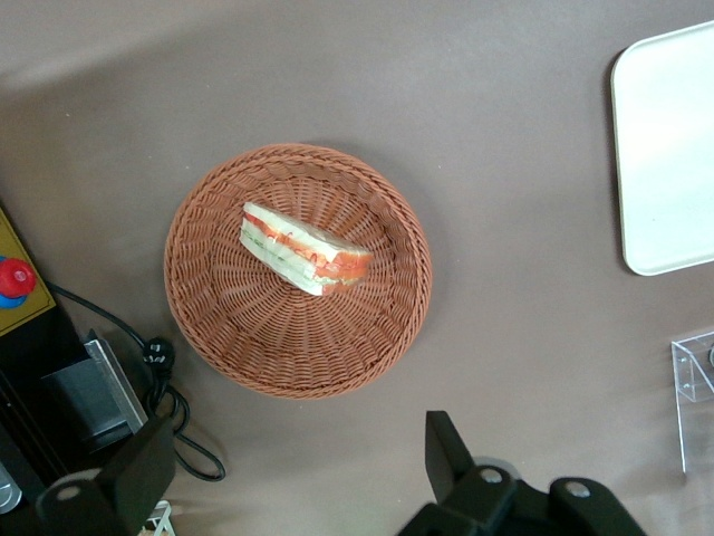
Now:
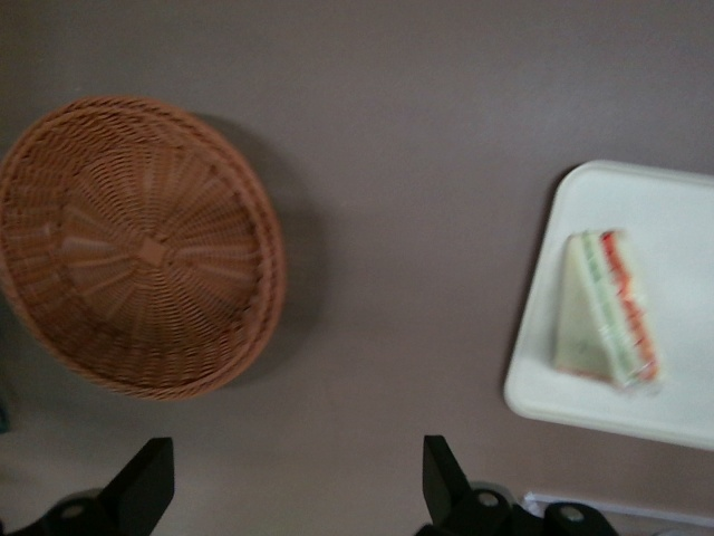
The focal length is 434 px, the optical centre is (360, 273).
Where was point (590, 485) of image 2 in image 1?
out of view
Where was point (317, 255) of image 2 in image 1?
[433, 217]
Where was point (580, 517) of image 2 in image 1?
on the gripper
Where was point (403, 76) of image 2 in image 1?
[451, 40]
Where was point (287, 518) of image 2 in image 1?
[483, 448]
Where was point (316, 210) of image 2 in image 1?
[419, 181]
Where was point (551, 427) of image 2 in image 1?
[674, 276]
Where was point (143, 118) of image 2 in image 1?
[262, 163]
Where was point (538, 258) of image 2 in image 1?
[614, 142]
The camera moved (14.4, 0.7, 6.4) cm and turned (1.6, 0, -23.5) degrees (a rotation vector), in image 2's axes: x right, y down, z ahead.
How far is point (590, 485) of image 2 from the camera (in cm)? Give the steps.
Match in image 1: out of view, so can't triangulate
Depth ≈ 47.4 cm
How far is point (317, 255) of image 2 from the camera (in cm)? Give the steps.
Match in image 1: (433, 217)
Lens distortion: small
Without the rotation = (433, 217) rotated by (-1.6, 0, 23.5) degrees = (447, 263)
Shift in x = 447 − 317 = 130 px
Pixels from centre = 447 − 360 = 87 px
Depth = (focal length × move right − pixels from centre × move ahead) ÷ shift = (434 × 14.4 − 87 × 6.4) ÷ 130 = (6249.6 − 556.8) ÷ 130 = 5692.8 ÷ 130 = 43.8 cm
